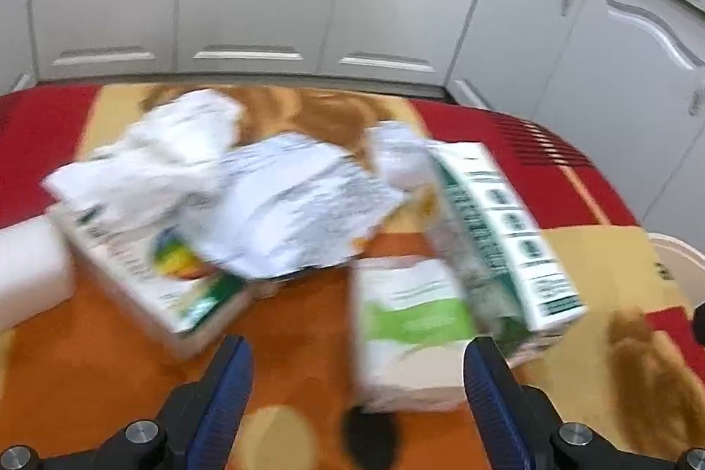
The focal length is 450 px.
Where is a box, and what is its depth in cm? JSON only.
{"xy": [520, 293], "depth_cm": 18.7}
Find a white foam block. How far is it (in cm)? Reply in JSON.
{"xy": [14, 273], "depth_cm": 14.9}
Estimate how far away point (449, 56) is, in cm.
144.8
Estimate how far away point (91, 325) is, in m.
0.179
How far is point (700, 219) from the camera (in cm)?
67.5
